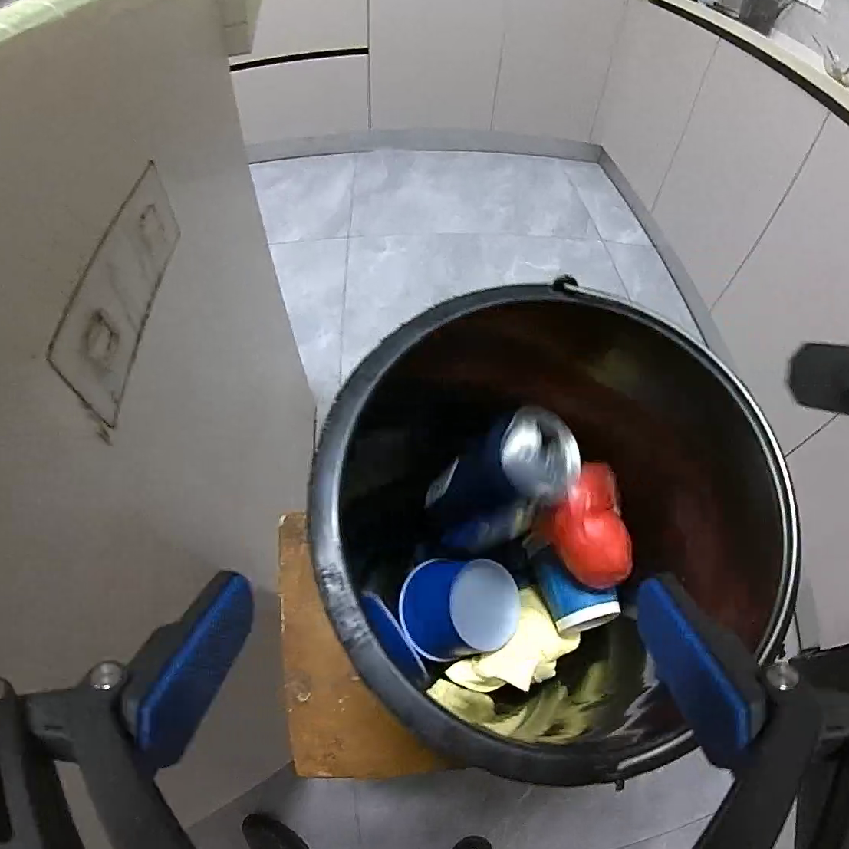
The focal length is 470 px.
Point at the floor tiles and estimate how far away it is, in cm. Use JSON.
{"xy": [453, 227], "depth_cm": 126.0}
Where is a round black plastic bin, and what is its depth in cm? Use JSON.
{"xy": [330, 503], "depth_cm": 18.0}
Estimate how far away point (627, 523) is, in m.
0.337
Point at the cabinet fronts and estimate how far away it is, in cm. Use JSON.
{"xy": [430, 51], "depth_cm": 109.9}
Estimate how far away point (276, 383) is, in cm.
63.2
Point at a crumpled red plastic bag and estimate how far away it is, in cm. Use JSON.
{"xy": [596, 526], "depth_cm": 29.3}
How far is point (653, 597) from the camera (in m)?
0.097
